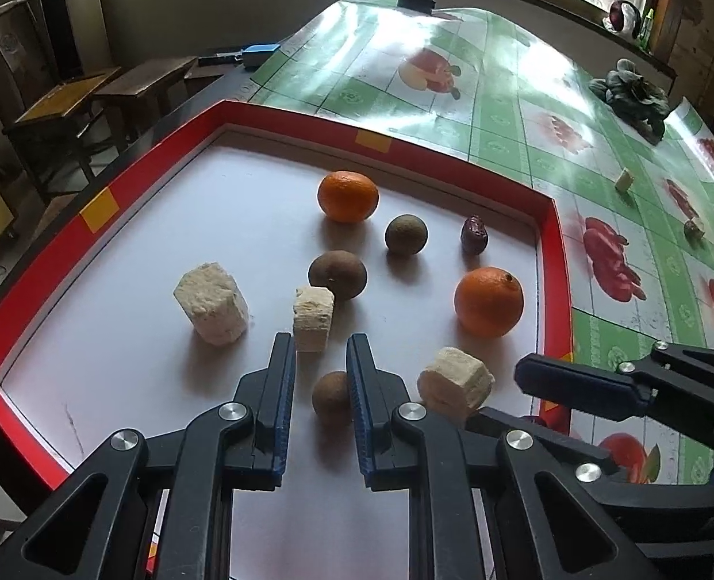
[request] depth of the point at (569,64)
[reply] 50.6 cm
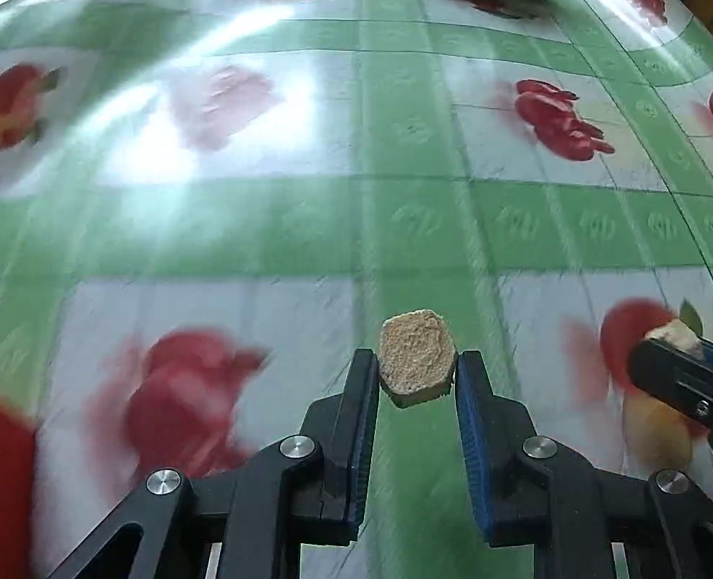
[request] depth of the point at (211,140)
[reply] 23.8 cm
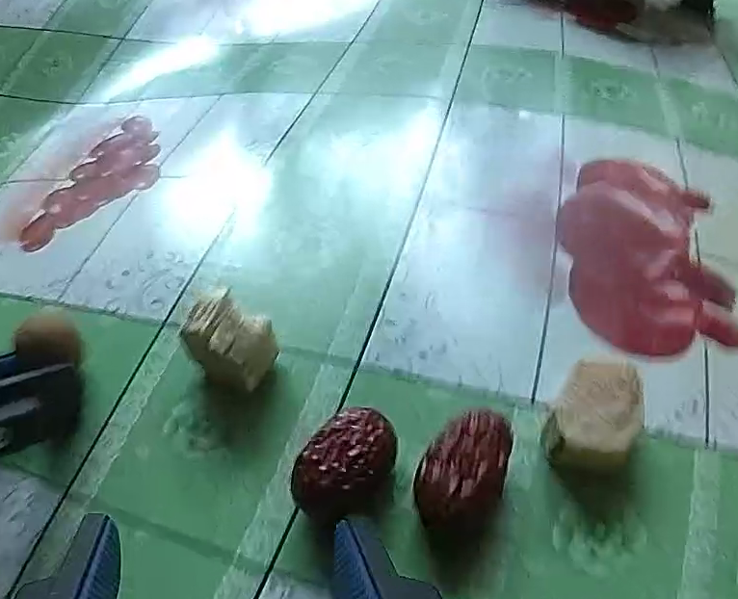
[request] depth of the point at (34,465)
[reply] 14.4 cm
